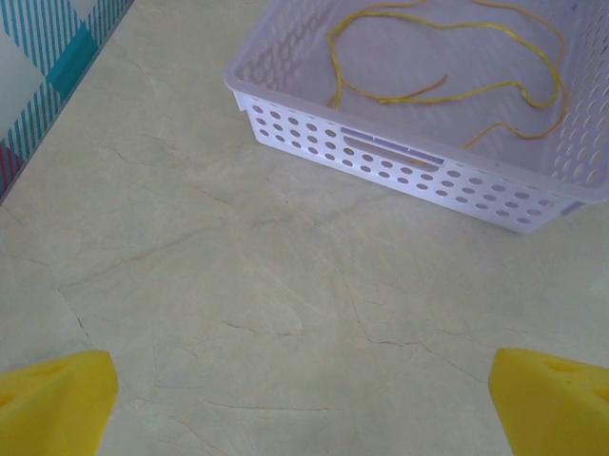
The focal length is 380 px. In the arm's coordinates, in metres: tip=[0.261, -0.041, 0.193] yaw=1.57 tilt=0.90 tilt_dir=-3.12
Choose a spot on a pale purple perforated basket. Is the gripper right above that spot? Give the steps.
Pale purple perforated basket: at (512, 182)
Spot straight below the gripper: (306, 394)
Offset right in the picture ≈ 0.129 m
Offset up in the picture ≈ 0.116 m
Picture right, in the arm's axes = (cos(yaw), sin(yaw)) = (cos(1.57), sin(1.57)) = (0.001, 1.000)
Picture up, in the arm's axes = (-sin(yaw), cos(yaw)) = (-1.000, 0.001)
Move = offset right * picture right + offset up * picture up = 0.129 * (0.001, 1.000) + 0.116 * (-1.000, 0.001) = (-0.116, 0.129) m
New position = tip + move = (0.261, -0.041) + (-0.116, 0.129) = (0.145, 0.088) m
Length of the move = sqrt((-0.116)^2 + 0.129^2) = 0.173 m
Lined up (within 0.02 m)? 0.173 >= 0.02, so no
